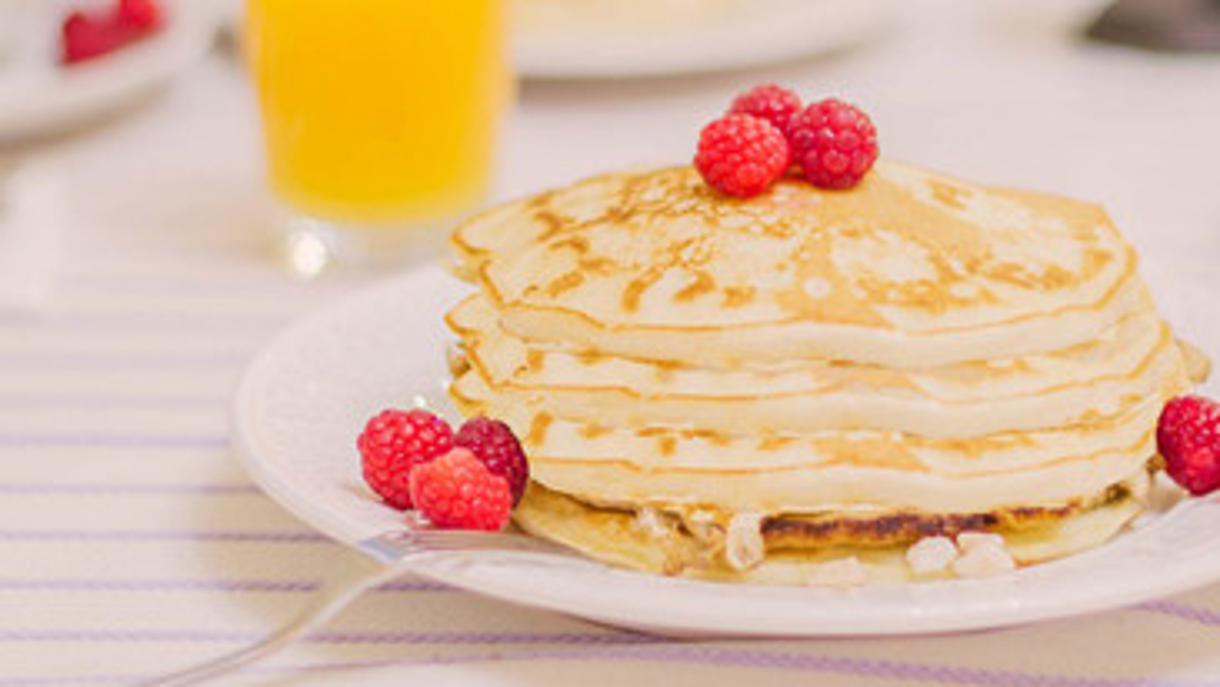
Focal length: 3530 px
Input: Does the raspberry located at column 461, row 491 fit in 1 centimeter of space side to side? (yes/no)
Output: No
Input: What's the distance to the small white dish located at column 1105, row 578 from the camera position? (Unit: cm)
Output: The depth is 66.8 centimeters.
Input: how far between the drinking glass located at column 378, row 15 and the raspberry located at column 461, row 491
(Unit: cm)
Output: About 24.7 centimeters, straight-line.
